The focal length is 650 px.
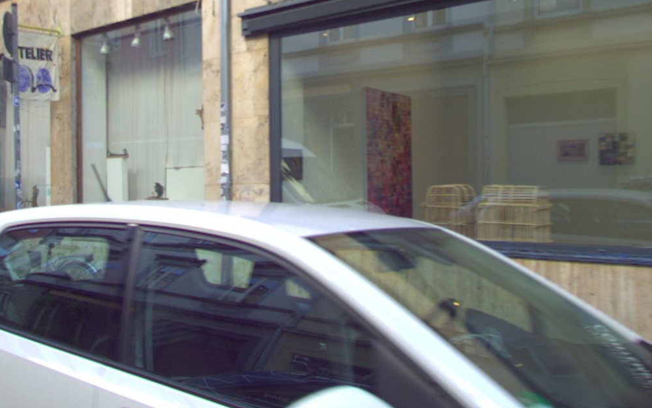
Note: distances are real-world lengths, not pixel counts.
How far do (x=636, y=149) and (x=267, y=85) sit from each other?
5.80 metres

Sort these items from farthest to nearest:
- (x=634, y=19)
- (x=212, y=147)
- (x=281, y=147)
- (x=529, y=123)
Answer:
(x=529, y=123)
(x=634, y=19)
(x=212, y=147)
(x=281, y=147)

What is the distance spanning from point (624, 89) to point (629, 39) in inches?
26.2

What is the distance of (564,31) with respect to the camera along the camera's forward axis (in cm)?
1032

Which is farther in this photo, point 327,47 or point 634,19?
point 634,19

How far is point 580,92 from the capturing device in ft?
33.6

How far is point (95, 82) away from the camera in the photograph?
8835 mm

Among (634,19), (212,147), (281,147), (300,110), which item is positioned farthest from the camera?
(634,19)

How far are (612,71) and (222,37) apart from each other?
5.97 metres

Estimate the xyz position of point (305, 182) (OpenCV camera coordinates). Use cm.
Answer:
(-24, -23, 722)

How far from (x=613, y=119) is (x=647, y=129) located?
44 centimetres

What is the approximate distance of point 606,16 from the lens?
10.1m

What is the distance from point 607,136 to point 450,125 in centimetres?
224

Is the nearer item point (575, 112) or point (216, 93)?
point (216, 93)

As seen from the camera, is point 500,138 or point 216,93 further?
point 500,138

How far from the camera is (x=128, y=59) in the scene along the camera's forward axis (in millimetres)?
8917

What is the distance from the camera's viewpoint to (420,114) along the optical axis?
10.2 meters

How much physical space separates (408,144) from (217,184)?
3.54m

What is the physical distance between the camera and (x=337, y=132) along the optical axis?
320 inches

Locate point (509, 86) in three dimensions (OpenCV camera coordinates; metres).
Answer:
(2.80, -1.79, 10.77)

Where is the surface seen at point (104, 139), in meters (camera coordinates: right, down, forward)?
(-3.21, -0.90, 8.99)

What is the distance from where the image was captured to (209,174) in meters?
8.08

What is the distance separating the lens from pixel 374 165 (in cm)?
880
